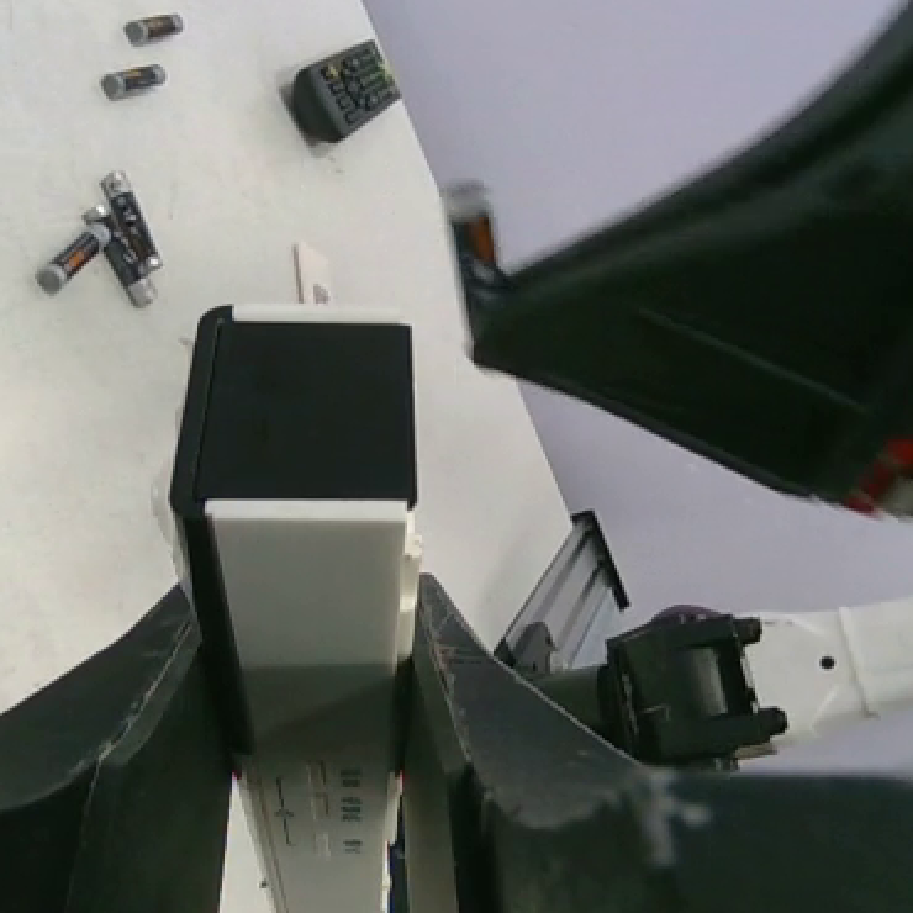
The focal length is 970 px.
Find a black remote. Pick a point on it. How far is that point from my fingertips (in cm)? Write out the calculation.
Where the fingertips would meet: at (317, 586), depth ≈ 14.9 cm
Black remote: at (341, 92), depth ≈ 60.5 cm
Forward = object depth - fingertip depth = 60.5 - 14.9 = 45.6 cm
Right of the fingertips ≈ 0.0 cm
Down from the fingertips ≈ -25.6 cm
Straight-line distance = √(forward² + right² + down²) = √(45.6² + 0.0² + (-25.6)²) = 52.3 cm
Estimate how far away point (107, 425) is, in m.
0.363
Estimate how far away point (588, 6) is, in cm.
73.7
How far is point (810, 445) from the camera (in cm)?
19.6
